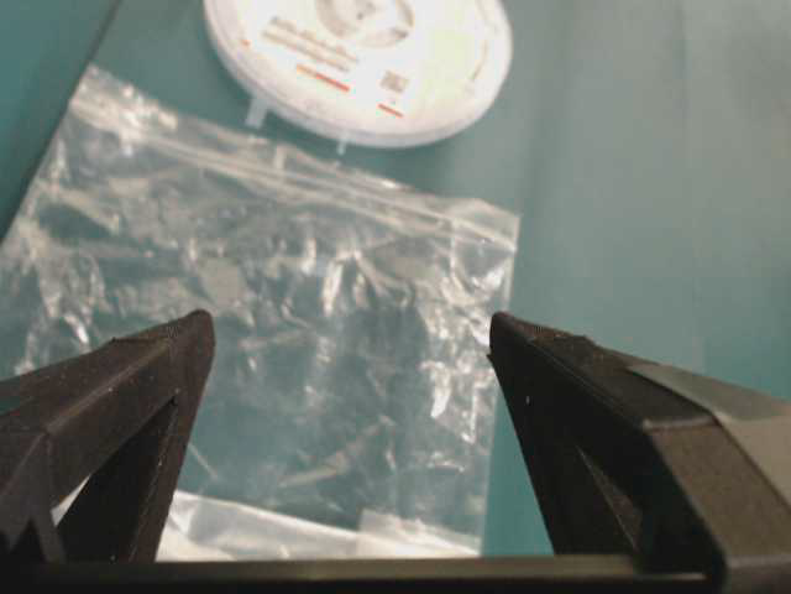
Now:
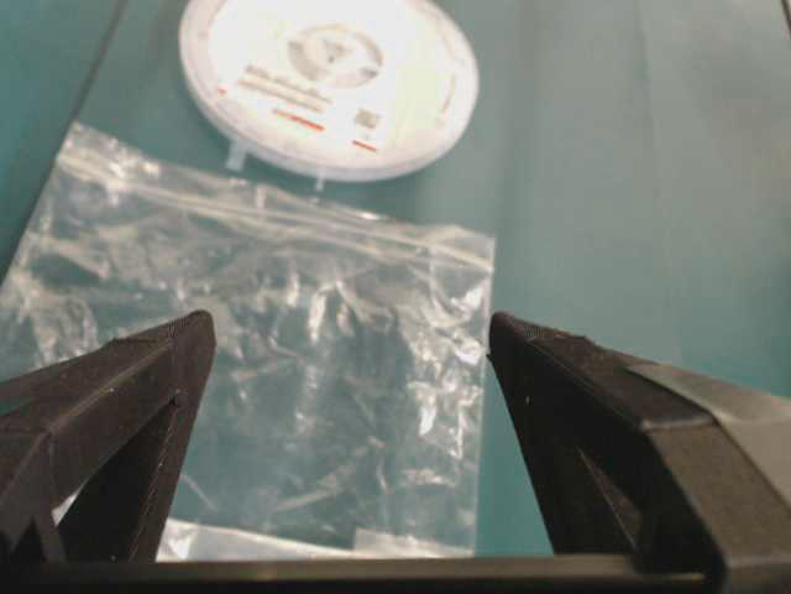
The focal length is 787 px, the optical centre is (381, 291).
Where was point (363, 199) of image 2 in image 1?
[386, 166]
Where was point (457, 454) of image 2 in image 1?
[470, 438]
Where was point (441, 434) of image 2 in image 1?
[454, 417]
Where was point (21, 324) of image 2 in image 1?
[26, 276]
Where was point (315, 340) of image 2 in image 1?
[329, 312]
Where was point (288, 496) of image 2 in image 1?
[295, 472]
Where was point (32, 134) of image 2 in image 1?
[44, 75]
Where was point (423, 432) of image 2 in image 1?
[435, 414]
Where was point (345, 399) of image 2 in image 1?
[357, 374]
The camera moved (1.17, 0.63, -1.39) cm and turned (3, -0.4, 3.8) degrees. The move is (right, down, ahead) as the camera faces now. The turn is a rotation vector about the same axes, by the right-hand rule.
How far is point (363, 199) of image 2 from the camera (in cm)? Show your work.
Match in image 1: (386, 166)
Lens distortion: small
Corrected for the turn = (386, 166) rotated by (-3, 0.4, -3.8) degrees = (385, 208)
Disparity in x = 385 - 363 = 22 px
Pixels from centre = 385 - 381 = 4 px
Depth = (focal length * move right - pixels from centre * move ahead) / disparity = (787 * 1.17 - 4 * (-1.39)) / 22 = (920.79 - (-5.56)) / 22 = 926.35 / 22 = 42.1 cm
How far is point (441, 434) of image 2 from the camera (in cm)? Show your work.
Match in image 1: (454, 417)
Lens distortion: small
Corrected for the turn = (454, 417) rotated by (-3, 0.4, -3.8) degrees = (470, 454)
Disparity in x = 470 - 441 = 29 px
Pixels from centre = 470 - 381 = 89 px
Depth = (focal length * move right - pixels from centre * move ahead) / disparity = (787 * 1.17 - 89 * (-1.39)) / 29 = (920.79 - (-123.71)) / 29 = 1044.5 / 29 = 36.0 cm
